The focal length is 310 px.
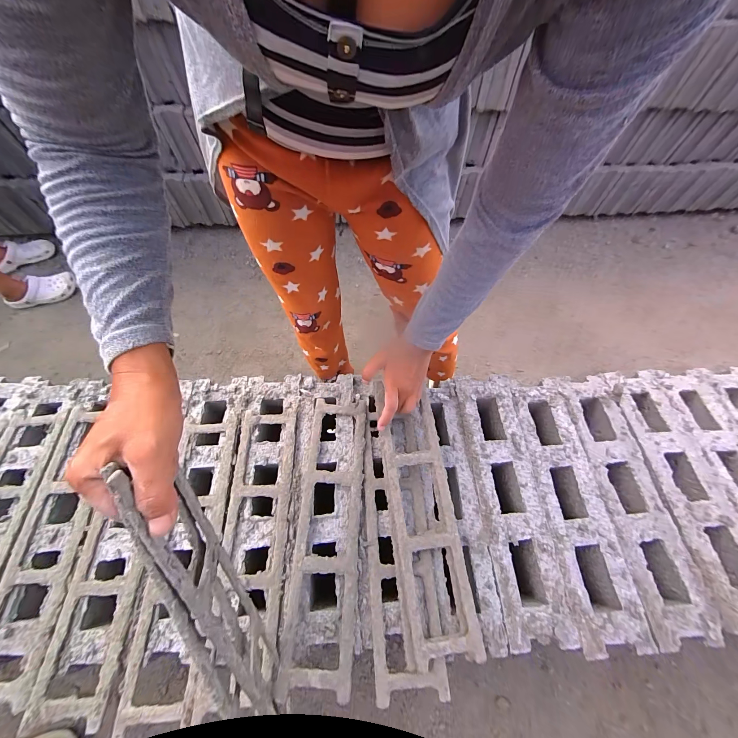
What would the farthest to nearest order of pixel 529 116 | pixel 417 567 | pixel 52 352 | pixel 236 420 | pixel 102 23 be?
pixel 52 352 > pixel 236 420 > pixel 417 567 > pixel 529 116 > pixel 102 23

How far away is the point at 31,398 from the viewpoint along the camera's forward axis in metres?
0.559

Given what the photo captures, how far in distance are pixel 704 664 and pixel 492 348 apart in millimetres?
969

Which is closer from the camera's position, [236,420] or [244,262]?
[236,420]

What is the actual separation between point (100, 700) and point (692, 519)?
83.5cm

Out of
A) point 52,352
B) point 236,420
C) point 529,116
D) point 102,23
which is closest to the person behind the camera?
point 102,23

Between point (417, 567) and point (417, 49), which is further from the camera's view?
point (417, 567)

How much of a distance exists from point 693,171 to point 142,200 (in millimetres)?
2071

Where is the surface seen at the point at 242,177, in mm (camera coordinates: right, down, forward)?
(-179, -270, 440)

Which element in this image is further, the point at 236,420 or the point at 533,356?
the point at 533,356

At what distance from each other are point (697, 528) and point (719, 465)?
12.9 cm

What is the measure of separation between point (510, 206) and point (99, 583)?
690 millimetres

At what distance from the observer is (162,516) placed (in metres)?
0.215

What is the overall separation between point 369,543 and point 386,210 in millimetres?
498

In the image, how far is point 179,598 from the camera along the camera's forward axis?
231 mm

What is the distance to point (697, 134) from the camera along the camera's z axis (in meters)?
1.260

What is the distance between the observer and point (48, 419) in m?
0.534

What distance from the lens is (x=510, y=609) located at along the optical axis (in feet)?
1.399

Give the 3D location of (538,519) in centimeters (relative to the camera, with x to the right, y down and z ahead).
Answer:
(25.9, 23.0, 47.6)

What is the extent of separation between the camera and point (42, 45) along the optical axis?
184mm

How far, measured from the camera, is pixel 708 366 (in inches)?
46.22

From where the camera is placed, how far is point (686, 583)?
0.443m

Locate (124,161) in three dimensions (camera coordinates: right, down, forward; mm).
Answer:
(-206, -175, 262)
